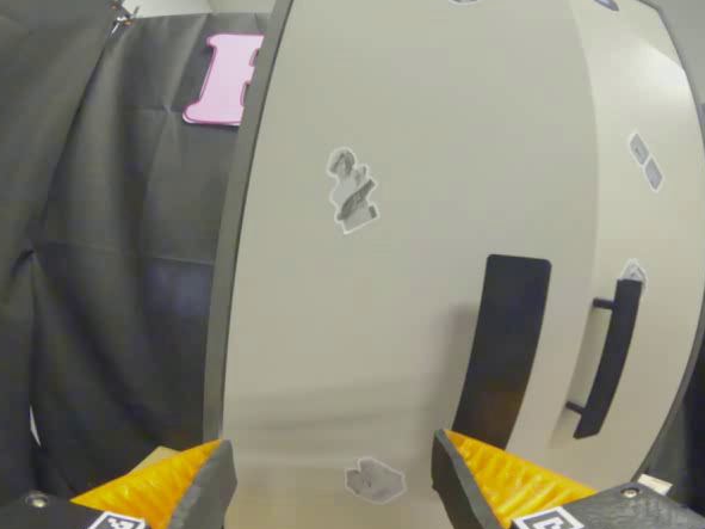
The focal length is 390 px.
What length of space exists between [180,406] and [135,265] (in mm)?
412

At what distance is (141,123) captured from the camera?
32.62 inches

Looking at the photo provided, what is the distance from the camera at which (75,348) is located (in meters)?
0.782

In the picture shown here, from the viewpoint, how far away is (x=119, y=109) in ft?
2.701

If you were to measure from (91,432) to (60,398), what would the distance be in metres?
0.140

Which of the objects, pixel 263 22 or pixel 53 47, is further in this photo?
pixel 263 22

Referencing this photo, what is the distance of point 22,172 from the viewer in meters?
0.649

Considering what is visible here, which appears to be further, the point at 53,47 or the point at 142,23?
the point at 142,23

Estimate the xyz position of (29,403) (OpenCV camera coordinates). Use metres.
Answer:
(-0.868, 0.443, 0.687)

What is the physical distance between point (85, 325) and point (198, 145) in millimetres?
599

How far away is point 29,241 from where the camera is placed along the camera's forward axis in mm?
712

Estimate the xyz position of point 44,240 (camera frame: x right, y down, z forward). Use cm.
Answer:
(-80.6, -6.3, 76.0)

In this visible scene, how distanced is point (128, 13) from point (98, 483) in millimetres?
1699

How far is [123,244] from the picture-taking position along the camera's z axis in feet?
2.648

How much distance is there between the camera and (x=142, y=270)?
0.817 metres

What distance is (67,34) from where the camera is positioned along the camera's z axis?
642 millimetres

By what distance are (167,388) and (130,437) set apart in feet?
0.760

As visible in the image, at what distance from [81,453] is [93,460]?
0.043 metres

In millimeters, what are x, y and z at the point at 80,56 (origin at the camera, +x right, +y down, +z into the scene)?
(-780, -676, 728)

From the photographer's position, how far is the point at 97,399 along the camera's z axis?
2.586 feet
